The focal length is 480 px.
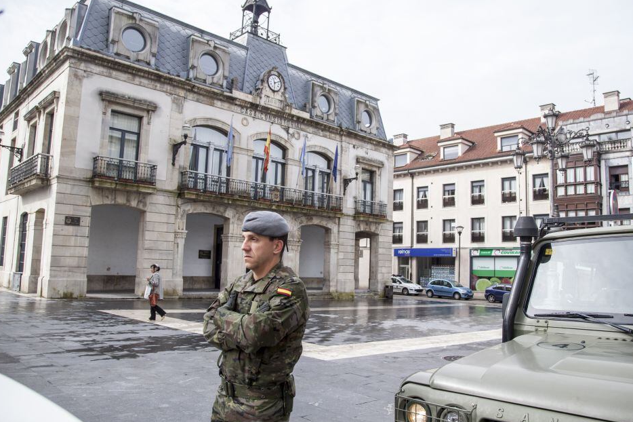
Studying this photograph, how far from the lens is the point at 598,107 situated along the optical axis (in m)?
36.3

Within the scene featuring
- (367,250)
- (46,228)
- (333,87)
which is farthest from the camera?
(367,250)

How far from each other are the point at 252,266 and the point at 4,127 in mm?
29813

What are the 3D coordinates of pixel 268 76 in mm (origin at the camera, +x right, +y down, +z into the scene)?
(-2538, -7081, 25501)

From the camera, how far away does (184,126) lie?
21.8 meters

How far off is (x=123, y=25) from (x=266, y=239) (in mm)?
20749

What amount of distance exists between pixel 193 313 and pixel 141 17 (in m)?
13.2

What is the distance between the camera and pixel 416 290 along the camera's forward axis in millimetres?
35482

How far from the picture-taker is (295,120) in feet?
86.4

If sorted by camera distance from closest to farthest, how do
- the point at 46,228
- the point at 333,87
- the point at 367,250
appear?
the point at 46,228 → the point at 333,87 → the point at 367,250

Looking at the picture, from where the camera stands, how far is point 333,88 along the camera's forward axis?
2892 centimetres

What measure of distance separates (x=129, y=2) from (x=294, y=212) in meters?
12.4

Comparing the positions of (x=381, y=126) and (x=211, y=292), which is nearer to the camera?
(x=211, y=292)

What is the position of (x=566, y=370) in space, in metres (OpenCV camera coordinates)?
(1.23, 0.78, 2.33)

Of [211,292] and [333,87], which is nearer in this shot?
[211,292]

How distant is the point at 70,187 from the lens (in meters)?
18.8

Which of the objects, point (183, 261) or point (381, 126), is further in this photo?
point (381, 126)

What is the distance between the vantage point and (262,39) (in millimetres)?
26789

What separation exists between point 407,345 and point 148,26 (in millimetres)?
17863

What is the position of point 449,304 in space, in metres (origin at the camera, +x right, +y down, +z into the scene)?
(7.40, 5.18, 26.64)

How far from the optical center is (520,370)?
94.1 inches

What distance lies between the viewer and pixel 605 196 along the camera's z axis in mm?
31110

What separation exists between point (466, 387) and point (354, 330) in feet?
35.7
